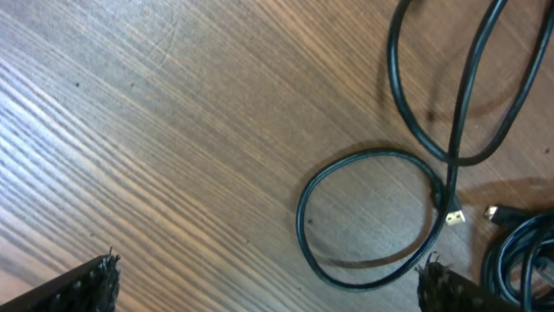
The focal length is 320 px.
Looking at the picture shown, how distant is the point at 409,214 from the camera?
0.778 ft

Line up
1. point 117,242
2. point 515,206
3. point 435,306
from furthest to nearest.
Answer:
point 515,206 → point 117,242 → point 435,306

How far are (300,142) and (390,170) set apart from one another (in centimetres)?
6.9

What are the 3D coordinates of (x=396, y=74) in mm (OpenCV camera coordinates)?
(75, -51, 200)

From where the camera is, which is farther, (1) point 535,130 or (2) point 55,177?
(1) point 535,130

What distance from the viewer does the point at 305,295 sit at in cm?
24.7

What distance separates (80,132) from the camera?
196 millimetres

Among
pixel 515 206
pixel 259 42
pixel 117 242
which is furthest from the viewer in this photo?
pixel 515 206

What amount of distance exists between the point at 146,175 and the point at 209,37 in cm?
9.6

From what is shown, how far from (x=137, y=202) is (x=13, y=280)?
0.108m

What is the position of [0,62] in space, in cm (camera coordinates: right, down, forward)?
(-15.9, -5.4, 18.1)

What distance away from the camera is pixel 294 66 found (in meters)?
0.200

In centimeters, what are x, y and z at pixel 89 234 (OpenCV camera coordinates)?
(-12.9, 5.4, 21.4)

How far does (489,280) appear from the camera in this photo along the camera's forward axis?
0.247 meters

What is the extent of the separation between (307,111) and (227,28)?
7.0 centimetres

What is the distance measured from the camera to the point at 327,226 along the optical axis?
23.2 centimetres

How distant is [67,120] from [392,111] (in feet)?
0.683

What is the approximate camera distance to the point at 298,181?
0.723 ft

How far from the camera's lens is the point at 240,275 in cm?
23.5

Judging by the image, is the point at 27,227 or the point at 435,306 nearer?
the point at 435,306

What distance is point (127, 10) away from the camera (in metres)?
0.181

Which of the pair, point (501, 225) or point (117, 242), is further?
point (501, 225)

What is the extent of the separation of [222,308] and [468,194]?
0.677 ft
